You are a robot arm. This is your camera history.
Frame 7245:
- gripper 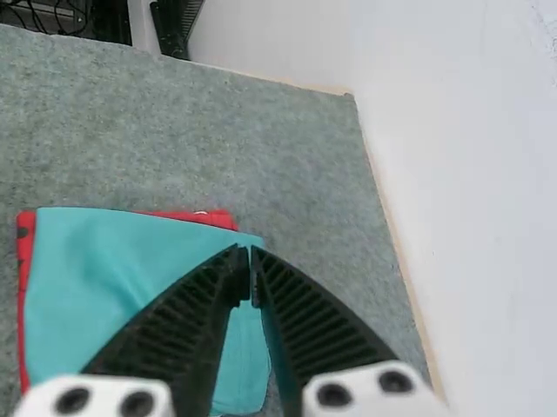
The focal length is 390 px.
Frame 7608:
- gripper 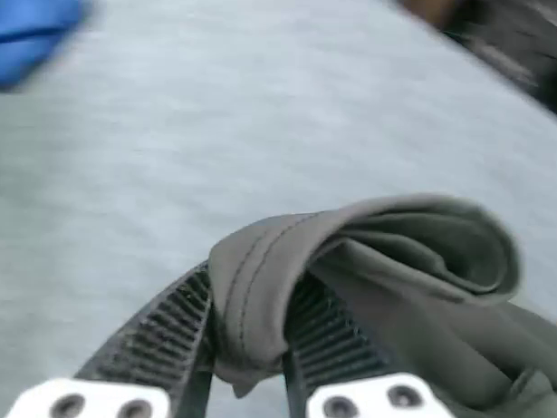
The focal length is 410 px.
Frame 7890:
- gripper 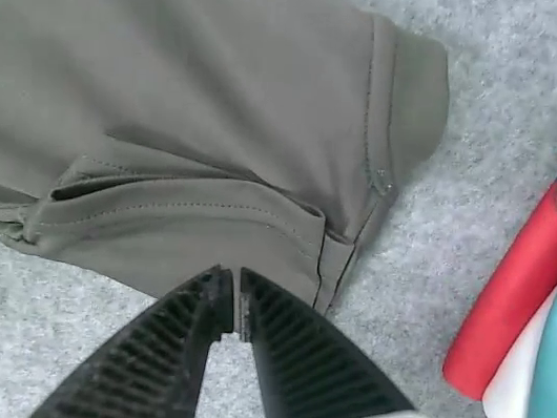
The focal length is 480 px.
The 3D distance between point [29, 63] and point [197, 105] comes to 2.5 inches.
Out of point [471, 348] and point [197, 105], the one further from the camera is point [471, 348].
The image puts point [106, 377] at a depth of 3.5 inches.
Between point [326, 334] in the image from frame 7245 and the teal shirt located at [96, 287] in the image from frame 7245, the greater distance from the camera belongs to the teal shirt located at [96, 287] in the image from frame 7245.
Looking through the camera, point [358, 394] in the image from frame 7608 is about 3.0 inches away.
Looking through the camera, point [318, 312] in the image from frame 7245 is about 3.9 inches away.
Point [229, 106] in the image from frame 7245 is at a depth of 17.4 inches.
